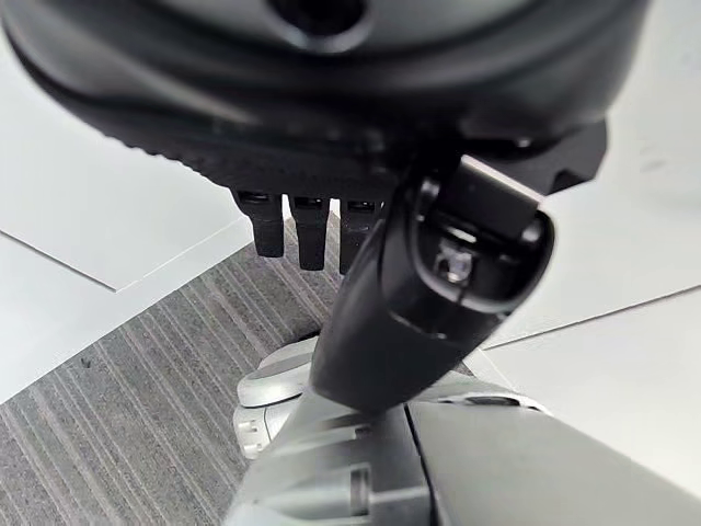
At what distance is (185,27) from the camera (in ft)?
0.14

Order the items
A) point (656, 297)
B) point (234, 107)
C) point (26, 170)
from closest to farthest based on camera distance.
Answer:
1. point (234, 107)
2. point (656, 297)
3. point (26, 170)

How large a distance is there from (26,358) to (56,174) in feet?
1.20

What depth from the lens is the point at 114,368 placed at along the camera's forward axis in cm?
58.5

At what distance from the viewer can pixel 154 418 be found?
57.3 centimetres

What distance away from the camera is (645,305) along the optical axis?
258 millimetres

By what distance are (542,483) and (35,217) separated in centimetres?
47.8

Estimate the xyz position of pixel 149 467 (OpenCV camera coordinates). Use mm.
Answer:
(-360, 318, 552)

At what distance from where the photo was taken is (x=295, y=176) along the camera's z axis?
71mm

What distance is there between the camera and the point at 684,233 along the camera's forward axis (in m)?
0.20

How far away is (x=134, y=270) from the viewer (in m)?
0.51

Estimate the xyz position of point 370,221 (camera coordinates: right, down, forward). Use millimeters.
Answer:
(1, -17, 102)

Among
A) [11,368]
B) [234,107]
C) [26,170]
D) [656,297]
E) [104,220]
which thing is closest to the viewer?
[234,107]

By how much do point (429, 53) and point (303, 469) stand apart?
7.4 centimetres

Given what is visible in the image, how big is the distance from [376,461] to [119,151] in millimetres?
419

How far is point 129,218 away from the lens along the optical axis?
42.6 cm

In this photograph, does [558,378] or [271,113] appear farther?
[558,378]

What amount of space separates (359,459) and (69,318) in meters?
0.62

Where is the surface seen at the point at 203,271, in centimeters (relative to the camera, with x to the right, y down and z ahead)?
(-31.8, -0.9, 64.8)

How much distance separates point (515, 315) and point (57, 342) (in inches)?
27.15

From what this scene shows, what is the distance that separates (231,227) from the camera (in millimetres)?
598

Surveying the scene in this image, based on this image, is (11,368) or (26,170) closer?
(26,170)

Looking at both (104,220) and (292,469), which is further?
(104,220)
